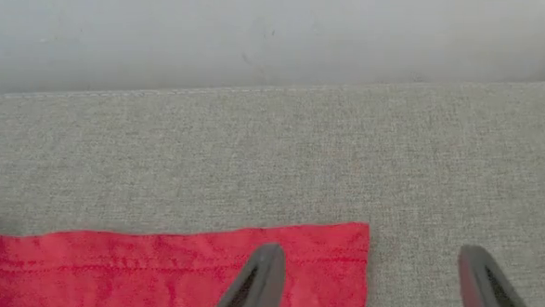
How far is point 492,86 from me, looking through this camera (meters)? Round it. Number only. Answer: 0.25
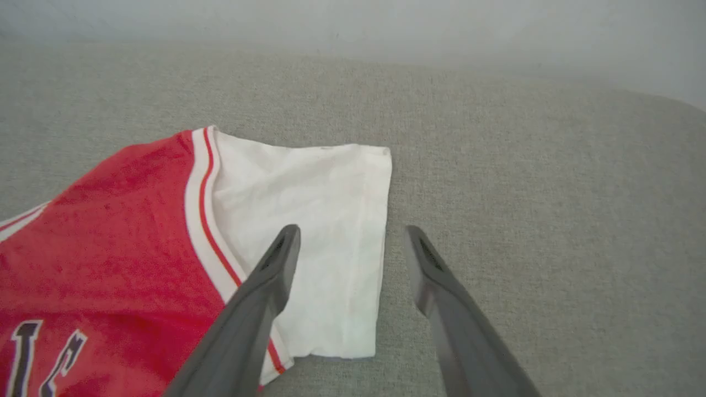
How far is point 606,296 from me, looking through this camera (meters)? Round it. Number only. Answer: 0.17
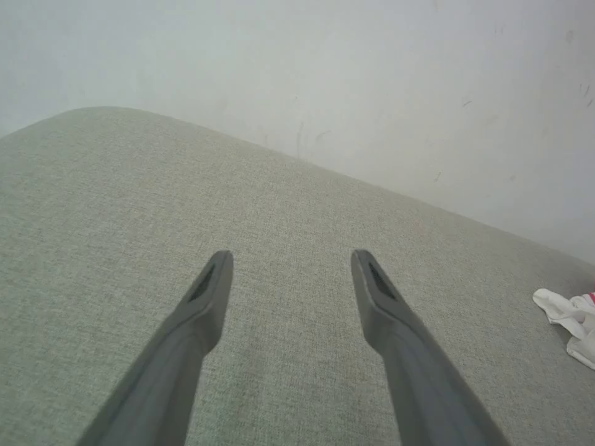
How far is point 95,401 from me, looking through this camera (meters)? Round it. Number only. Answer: 0.13
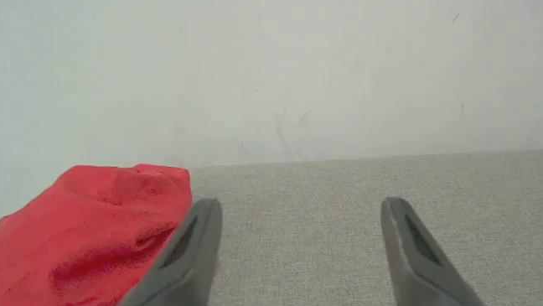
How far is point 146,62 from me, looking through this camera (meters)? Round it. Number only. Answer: 0.57
